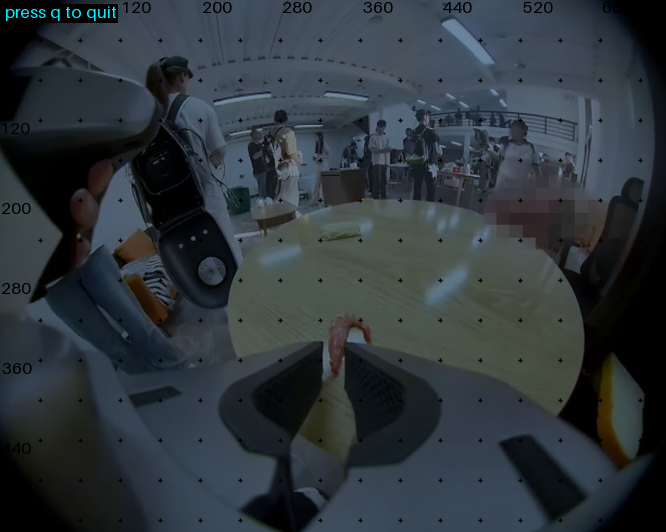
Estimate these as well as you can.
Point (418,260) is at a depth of 22.2 centimetres.
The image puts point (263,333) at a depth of 15.3 centimetres.
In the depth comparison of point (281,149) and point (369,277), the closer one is point (369,277).
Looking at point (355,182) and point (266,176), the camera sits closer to point (266,176).
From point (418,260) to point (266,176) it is 244.5 centimetres.
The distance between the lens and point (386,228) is 31.9 centimetres.
